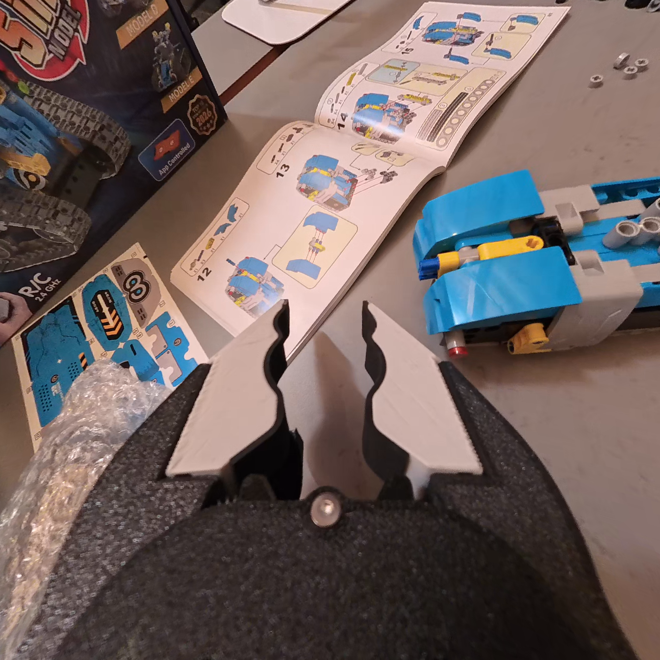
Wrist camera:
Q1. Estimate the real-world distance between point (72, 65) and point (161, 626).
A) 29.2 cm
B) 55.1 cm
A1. A

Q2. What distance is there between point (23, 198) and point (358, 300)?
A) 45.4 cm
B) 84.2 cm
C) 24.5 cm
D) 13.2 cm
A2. C

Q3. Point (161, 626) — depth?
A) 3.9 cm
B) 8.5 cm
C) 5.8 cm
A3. A

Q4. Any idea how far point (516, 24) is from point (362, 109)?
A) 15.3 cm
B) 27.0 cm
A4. A

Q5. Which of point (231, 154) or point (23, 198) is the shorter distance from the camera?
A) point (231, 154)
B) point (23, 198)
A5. B

